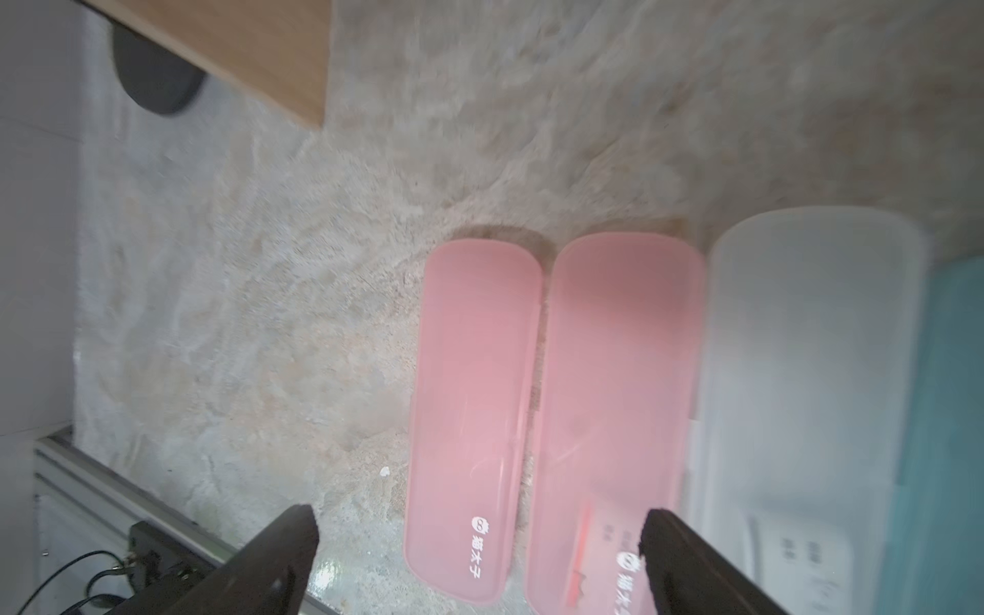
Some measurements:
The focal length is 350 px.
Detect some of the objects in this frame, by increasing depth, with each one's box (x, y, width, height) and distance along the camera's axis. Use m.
- clear plastic case: [686, 207, 243, 408]; 0.167 m
- pink plastic case: [526, 233, 179, 382]; 0.194 m
- pink plastic case: [404, 239, 138, 365]; 0.225 m
- black plastic object: [111, 21, 95, 95]; 0.299 m

